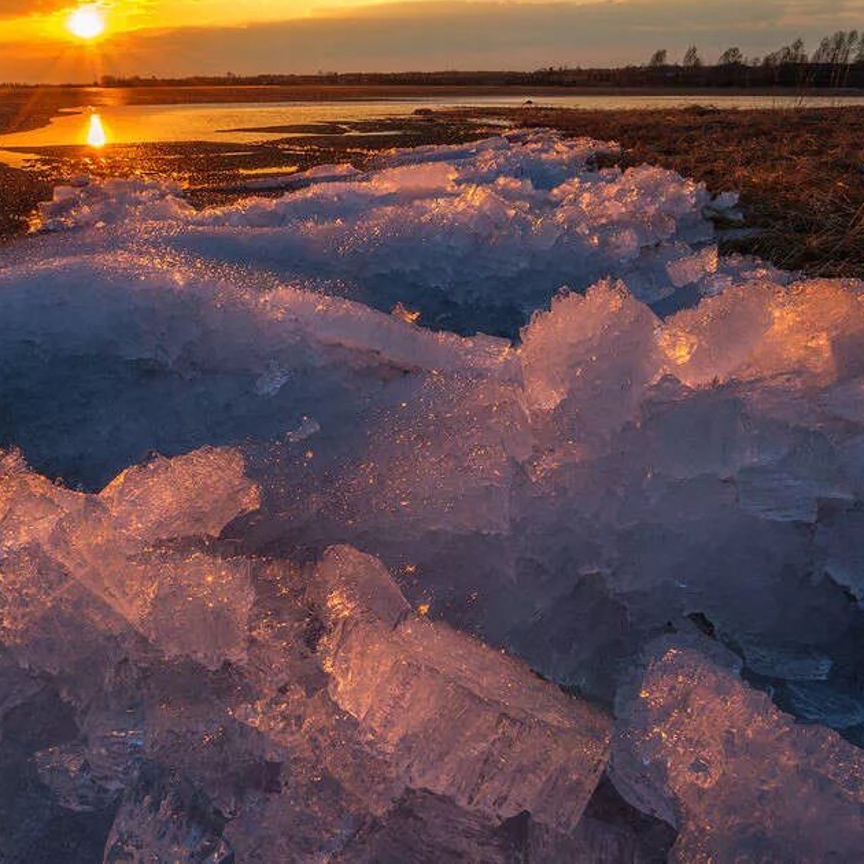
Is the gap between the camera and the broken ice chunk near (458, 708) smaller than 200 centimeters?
Yes
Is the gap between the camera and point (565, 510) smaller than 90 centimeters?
No
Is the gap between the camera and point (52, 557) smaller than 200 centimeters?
Yes
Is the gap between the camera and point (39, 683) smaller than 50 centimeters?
No
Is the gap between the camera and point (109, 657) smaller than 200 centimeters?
Yes
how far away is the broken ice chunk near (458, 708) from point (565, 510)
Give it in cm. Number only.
31.6
